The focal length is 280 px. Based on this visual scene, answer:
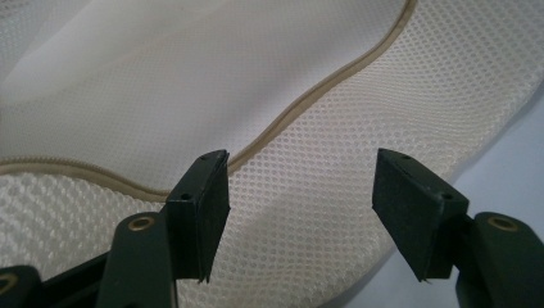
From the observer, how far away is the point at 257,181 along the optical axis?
0.479 ft

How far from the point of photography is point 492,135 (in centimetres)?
13.9

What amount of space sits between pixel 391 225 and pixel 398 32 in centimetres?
14.9

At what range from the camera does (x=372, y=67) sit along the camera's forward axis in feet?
0.59

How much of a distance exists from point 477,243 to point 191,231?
68mm

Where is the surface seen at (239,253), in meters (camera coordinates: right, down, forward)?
(-0.013, 0.039, 0.110)

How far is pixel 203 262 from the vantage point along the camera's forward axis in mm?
76

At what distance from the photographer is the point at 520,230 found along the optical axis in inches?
2.47

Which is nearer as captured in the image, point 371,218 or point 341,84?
point 371,218

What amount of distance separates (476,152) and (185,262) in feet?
0.47

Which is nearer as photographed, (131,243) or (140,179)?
(131,243)

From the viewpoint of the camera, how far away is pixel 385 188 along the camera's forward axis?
93 millimetres

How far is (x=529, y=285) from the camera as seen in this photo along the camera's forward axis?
50 mm

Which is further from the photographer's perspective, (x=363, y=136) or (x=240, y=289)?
(x=363, y=136)

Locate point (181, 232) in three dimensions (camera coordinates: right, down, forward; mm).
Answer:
(-24, 21, 73)

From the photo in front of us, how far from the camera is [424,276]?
0.244 ft

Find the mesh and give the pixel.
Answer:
(334,167)

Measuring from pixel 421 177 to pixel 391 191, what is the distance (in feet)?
0.04
